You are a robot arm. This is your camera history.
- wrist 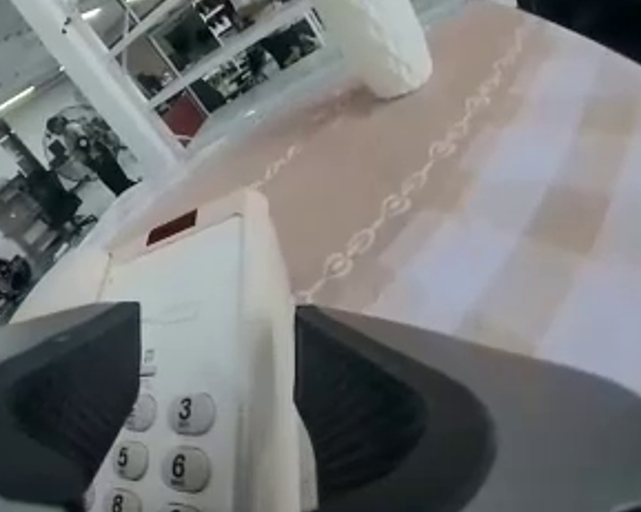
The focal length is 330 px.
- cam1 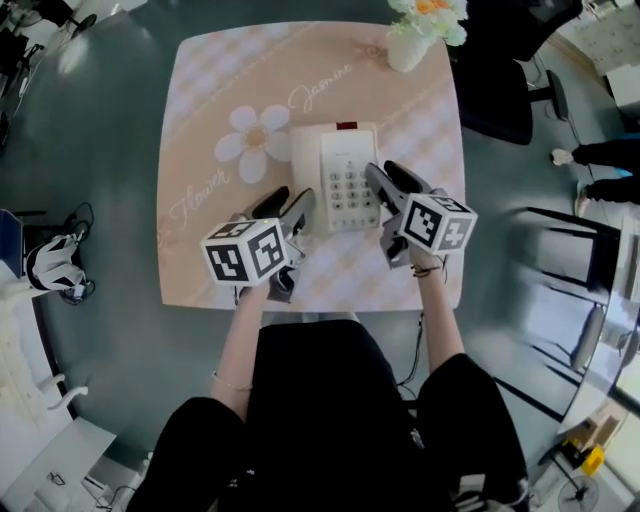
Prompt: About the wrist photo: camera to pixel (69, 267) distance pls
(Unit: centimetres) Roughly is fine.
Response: 17

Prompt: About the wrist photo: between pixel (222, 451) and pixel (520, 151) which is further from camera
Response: pixel (520, 151)

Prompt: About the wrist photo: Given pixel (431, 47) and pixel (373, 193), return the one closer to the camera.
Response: pixel (373, 193)

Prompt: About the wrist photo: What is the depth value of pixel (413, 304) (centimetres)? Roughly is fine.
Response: 16

